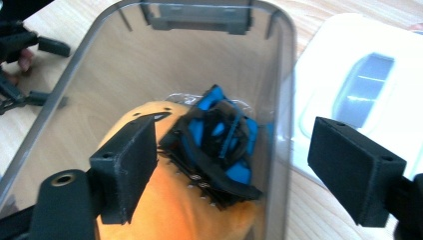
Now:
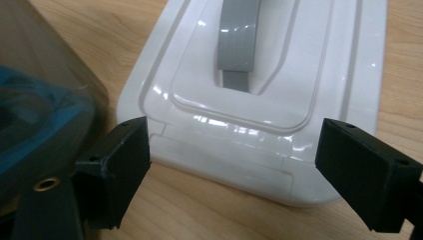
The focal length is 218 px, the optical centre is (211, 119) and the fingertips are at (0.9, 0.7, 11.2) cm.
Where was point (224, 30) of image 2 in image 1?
[349, 96]
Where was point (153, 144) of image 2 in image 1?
[291, 155]
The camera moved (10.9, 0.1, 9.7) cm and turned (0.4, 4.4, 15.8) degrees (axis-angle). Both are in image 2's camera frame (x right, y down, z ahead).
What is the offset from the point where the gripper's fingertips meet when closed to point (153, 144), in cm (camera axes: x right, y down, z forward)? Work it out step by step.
In image 1: (291, 155)
Lens distortion: small
Corrected for the turn = (291, 155) rotated by (-0.4, -4.4, -15.8) degrees = (279, 135)
Disparity in x = 279 - 153 = 126 px
Pixels from centre = 279 - 211 = 68 px
Depth = (focal length × move right - pixels from centre × move ahead) / disparity = (218 × 10.9 - 68 × 9.7) / 126 = (2376.2 - 659.6) / 126 = 1716.6 / 126 = 13.6 cm
Right of the camera = (x - centre x) × depth / focal length = (153 - 211) × 13.6 / 218 = -3.6 cm
Down from the camera = (y - centre y) × depth / focal length = (144 - 119) × 13.6 / 218 = 1.6 cm
Offset = (right, down, depth) - fingertips = (-3.6, 1.6, 13.6) - (0.9, 0.7, 11.2) = (-4.5, 0.9, 2.4) cm
Between the fingers? no
